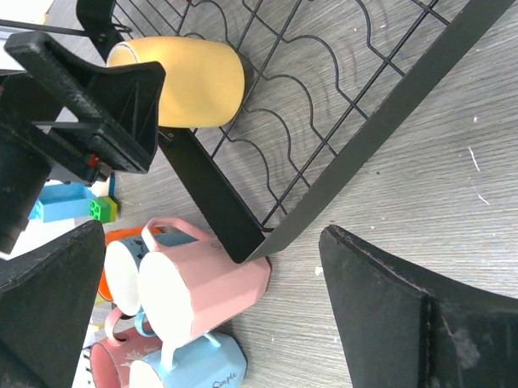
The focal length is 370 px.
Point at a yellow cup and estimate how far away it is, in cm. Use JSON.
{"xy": [201, 94], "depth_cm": 31.4}
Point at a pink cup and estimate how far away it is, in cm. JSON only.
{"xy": [197, 288], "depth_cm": 29.8}
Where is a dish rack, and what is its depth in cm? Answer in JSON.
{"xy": [274, 17], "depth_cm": 32.9}
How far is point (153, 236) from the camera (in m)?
0.35
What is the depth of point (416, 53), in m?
0.25
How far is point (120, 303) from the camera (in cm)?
41.3
